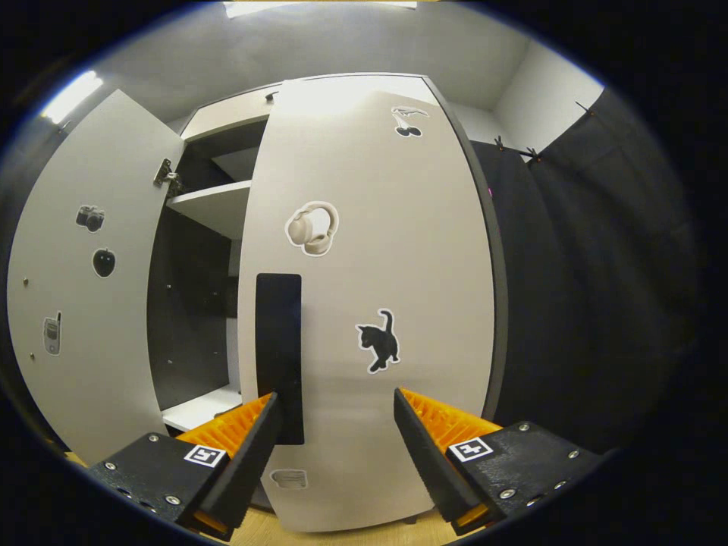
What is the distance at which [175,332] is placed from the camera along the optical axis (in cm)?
33.9

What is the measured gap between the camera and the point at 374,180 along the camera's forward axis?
24.5 cm

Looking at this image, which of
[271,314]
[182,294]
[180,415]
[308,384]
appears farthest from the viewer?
[182,294]

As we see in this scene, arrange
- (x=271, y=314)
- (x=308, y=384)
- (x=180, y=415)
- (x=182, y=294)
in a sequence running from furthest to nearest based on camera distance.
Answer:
(x=182, y=294) > (x=180, y=415) > (x=308, y=384) > (x=271, y=314)

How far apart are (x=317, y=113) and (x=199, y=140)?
0.851 ft

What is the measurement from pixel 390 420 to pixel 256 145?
55.0 cm

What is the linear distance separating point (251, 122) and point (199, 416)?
61.3cm

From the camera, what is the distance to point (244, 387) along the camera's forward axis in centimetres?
19.4

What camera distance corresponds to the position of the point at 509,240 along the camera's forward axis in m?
0.706

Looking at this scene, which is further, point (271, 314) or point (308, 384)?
point (308, 384)

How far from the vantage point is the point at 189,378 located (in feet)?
1.176

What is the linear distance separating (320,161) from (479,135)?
1.470 m

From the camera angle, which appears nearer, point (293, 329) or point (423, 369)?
point (293, 329)

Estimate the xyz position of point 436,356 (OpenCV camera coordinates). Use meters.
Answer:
(0.072, 0.089, 0.213)

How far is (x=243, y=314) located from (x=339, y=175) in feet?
0.632

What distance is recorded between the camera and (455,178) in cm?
25.3

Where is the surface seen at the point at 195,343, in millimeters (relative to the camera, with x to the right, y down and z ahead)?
(-353, 170, 401)

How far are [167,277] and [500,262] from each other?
50.4cm

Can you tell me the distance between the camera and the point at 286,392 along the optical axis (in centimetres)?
15.3

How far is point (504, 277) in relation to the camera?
0.231 meters

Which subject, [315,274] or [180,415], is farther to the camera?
[180,415]

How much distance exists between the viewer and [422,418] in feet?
0.352

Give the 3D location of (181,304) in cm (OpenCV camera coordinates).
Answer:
(-34.9, 6.8, 36.6)
